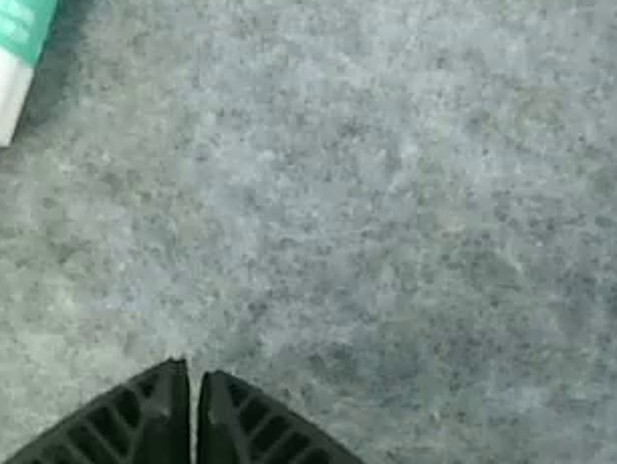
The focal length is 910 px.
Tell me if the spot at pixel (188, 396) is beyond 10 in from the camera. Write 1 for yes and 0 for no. 0
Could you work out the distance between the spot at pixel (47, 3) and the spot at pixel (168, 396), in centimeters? 7.0 cm
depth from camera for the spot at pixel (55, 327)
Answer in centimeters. 15.0 cm
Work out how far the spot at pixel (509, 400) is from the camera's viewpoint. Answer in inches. 5.9 in
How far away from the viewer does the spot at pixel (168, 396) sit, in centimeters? 12.1 cm
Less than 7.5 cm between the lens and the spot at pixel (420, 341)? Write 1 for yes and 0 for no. 0
